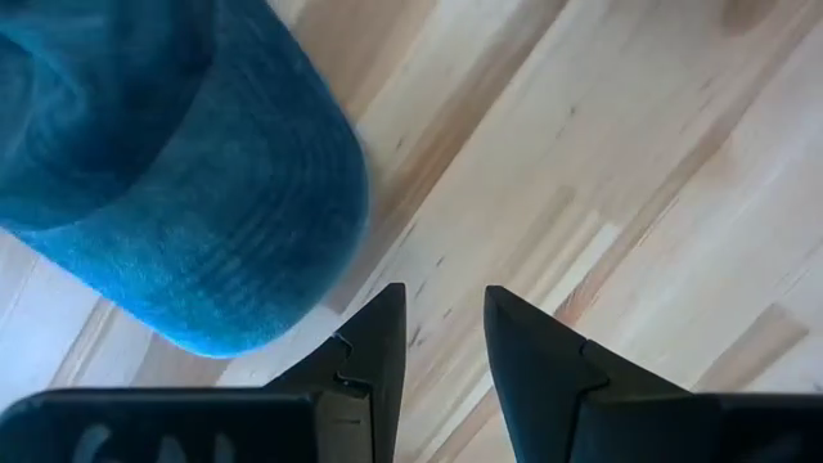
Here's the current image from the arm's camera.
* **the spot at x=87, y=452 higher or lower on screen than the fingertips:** Lower
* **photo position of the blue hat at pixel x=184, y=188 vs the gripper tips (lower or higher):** Higher
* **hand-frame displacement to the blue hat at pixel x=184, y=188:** Left 8.6 centimetres; up 2.3 centimetres; forward 3.7 centimetres
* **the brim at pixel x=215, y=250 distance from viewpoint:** 14.4 centimetres
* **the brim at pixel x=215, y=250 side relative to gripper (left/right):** Left
